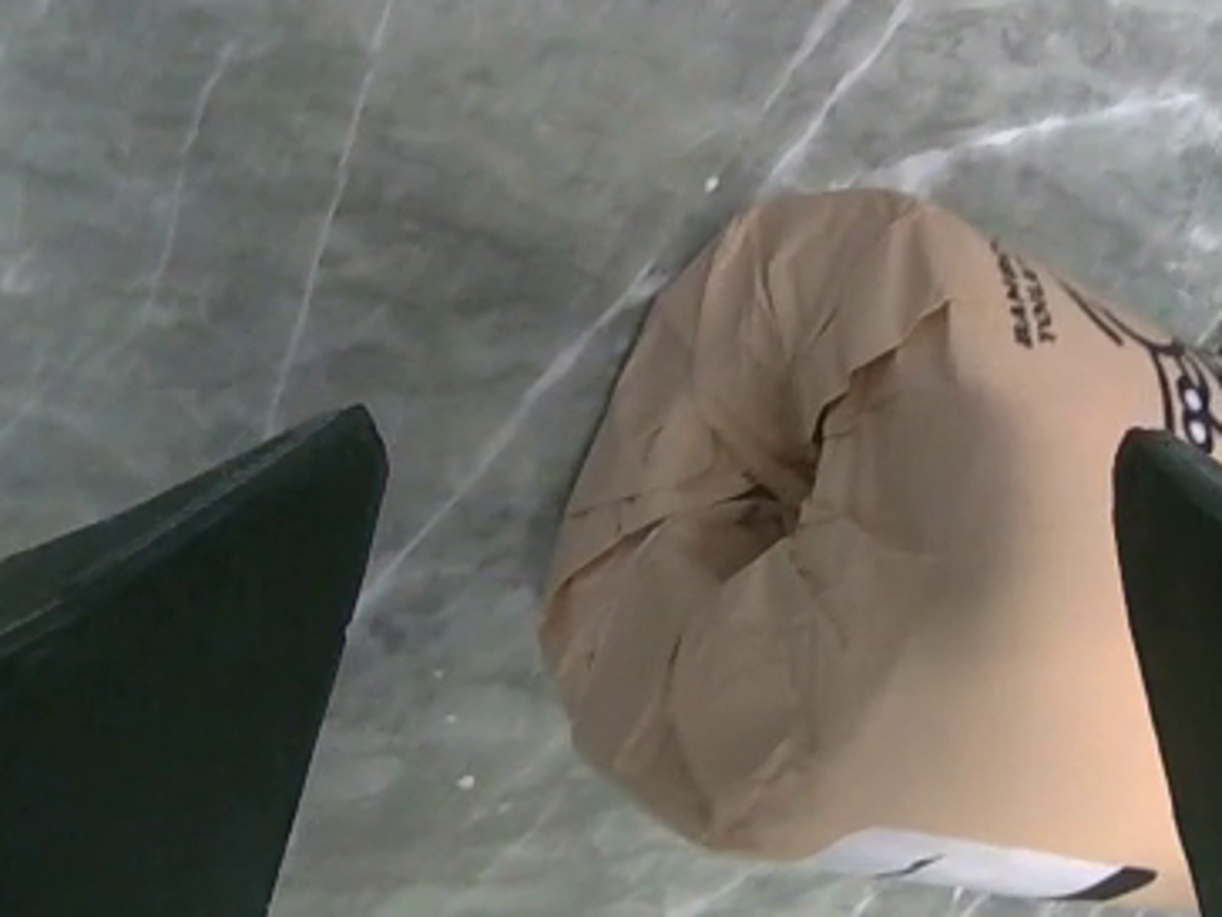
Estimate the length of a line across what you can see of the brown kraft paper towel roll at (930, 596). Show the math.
Real size ~ 9.1 cm
Endpoints: (788, 857), (1093, 301)
Apparent size = sqrt((1093 - 788)**2 + (857 - 301)**2) = 634 px
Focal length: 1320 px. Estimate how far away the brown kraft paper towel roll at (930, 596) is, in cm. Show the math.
Depth = focal length * real size / apparent size = 1320 * 9.1 / 634 = 18.9 cm
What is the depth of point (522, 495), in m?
0.24
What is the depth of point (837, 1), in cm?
25.1
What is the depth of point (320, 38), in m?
0.20
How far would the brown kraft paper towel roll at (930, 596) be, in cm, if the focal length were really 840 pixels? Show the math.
Depth = focal length * real size / apparent size = 840 * 9.1 / 634 = 12.1 cm
